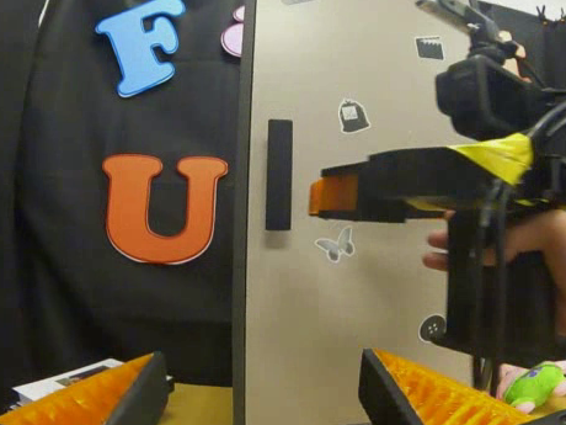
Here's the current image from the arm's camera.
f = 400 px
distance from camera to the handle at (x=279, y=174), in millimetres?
about 462 mm
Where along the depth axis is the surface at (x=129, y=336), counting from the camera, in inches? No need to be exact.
about 35 in
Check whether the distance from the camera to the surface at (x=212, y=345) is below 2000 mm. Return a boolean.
true
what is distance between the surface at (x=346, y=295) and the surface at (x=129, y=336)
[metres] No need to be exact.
about 0.65 m
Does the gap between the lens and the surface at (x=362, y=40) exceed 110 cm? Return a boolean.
false
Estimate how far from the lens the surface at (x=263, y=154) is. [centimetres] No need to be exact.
about 47 cm
